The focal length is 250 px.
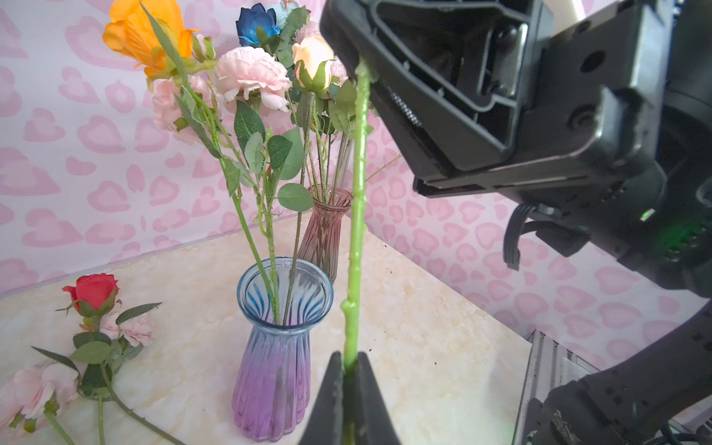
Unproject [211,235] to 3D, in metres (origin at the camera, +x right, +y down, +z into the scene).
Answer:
(-0.390, 0.032, 0.663)

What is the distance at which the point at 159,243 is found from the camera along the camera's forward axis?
570mm

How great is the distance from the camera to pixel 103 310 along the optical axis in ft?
1.16

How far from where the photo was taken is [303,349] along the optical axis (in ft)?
0.95

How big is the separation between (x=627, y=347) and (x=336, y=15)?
83.8 centimetres

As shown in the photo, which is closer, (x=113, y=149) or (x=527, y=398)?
(x=113, y=149)

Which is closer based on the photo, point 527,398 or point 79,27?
point 79,27

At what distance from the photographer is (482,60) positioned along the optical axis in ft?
0.33

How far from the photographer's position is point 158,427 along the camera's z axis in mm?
312

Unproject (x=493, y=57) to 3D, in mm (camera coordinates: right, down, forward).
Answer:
(54, -61, 102)

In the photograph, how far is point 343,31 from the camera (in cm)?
8.7

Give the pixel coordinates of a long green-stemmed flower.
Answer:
(357, 216)

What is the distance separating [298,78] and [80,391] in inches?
18.19

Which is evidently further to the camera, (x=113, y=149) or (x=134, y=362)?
(x=113, y=149)

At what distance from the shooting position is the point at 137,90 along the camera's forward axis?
17.13 inches

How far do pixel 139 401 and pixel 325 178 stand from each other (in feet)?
1.42

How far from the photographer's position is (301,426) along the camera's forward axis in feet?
1.16

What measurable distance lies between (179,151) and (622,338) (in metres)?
1.04
